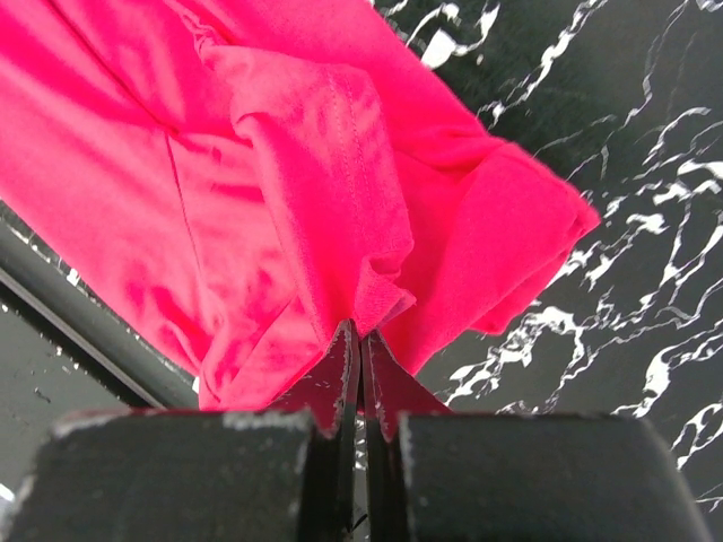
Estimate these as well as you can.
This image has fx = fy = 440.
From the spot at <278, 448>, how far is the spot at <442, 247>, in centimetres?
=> approximately 19.1 cm
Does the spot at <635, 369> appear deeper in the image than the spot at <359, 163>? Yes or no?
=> yes
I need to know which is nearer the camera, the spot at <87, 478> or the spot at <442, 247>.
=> the spot at <87, 478>
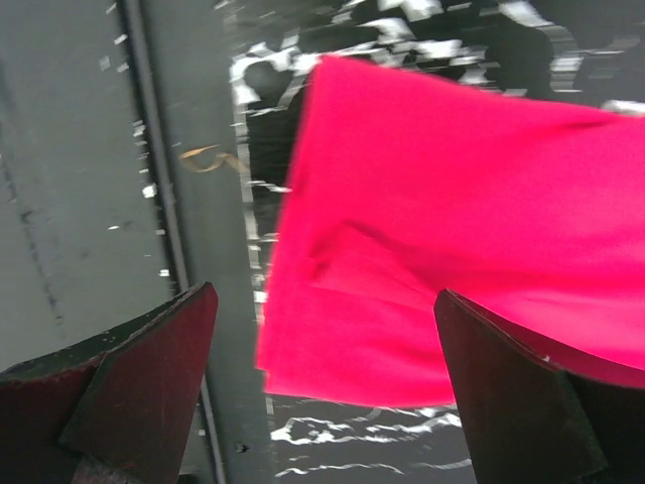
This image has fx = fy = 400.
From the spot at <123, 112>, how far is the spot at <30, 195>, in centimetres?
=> approximately 5.9 cm
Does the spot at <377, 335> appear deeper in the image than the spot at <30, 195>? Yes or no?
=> yes
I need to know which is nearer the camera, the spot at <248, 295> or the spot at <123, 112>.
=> the spot at <123, 112>
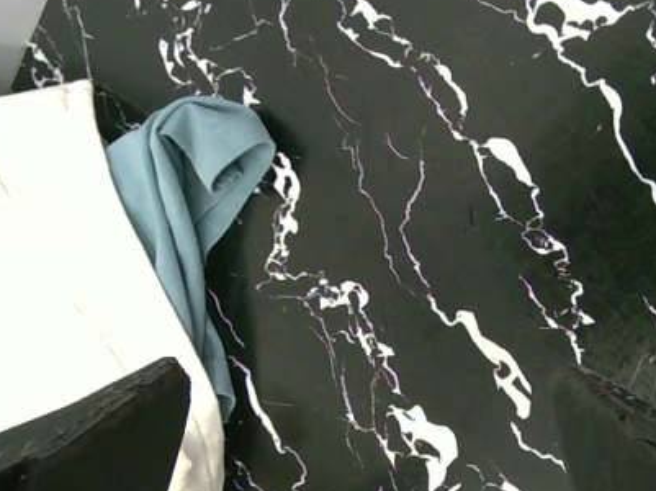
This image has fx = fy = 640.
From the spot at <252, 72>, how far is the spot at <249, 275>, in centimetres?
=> approximately 10.9 cm
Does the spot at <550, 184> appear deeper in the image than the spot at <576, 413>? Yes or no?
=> yes
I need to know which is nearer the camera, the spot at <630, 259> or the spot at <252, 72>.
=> the spot at <630, 259>
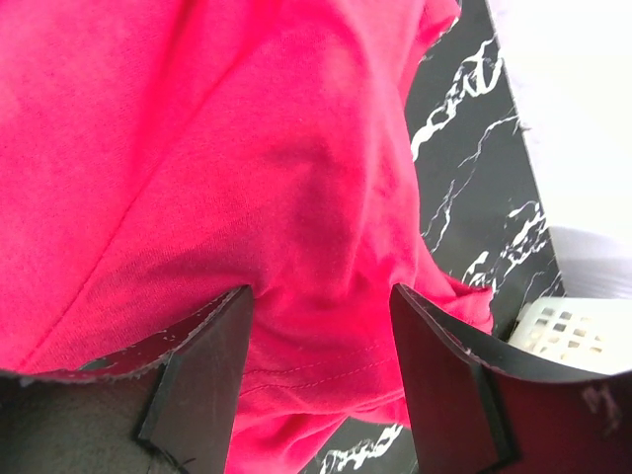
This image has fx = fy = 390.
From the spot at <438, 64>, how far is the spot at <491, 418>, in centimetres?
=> approximately 17.7 cm
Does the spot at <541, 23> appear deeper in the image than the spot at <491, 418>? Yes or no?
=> yes
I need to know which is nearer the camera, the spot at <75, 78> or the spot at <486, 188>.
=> the spot at <75, 78>
